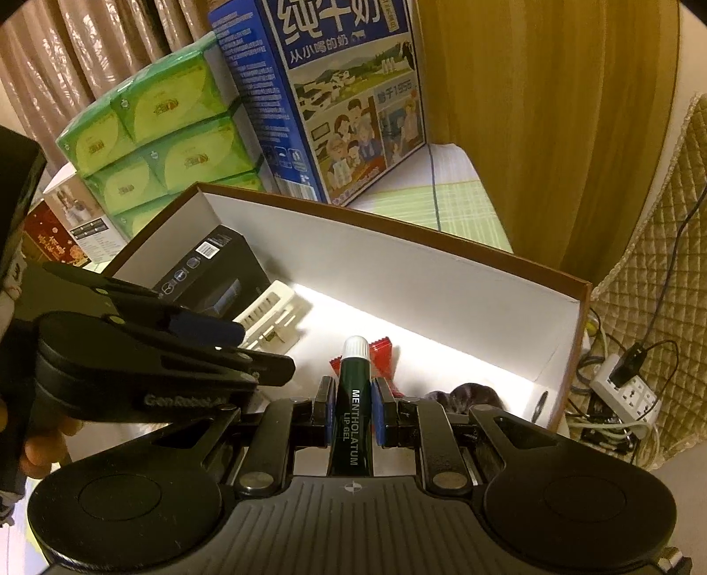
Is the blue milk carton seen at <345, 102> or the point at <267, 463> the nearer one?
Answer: Of the blue milk carton seen at <345, 102> and the point at <267, 463>, the camera is closer to the point at <267, 463>.
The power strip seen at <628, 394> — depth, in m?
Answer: The camera is separated from the power strip seen at <628, 394> by 0.390m.
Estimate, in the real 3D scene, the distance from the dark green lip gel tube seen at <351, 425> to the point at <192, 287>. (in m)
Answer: The straight-line distance between the dark green lip gel tube seen at <351, 425> and the point at <192, 287> is 0.197m.
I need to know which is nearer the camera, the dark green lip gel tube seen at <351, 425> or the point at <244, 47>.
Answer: Looking at the dark green lip gel tube seen at <351, 425> and the point at <244, 47>, the camera sits closer to the dark green lip gel tube seen at <351, 425>.
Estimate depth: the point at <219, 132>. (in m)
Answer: From the viewpoint of this photo, the point at <219, 132> is 0.300m away.
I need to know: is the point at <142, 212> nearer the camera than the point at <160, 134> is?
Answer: No.
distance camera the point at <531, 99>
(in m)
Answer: The camera is separated from the point at <531, 99> by 0.373m.
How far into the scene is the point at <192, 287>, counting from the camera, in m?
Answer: In camera coordinates, the point at <192, 287> has a depth of 0.252m.
